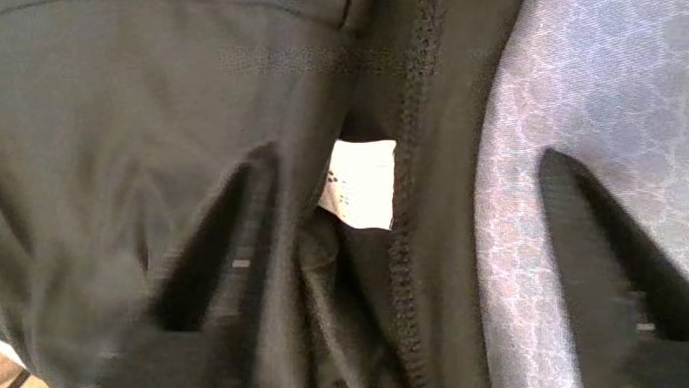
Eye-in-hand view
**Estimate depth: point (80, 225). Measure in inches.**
8.0 in.

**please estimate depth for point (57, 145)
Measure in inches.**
7.4 in.

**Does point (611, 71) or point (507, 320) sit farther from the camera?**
Point (507, 320).

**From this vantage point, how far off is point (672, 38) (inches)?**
4.0 in.

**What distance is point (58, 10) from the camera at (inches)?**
6.4 in.

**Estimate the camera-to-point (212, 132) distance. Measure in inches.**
6.3 in.

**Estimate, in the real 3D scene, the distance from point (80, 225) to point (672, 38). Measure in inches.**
7.5 in.

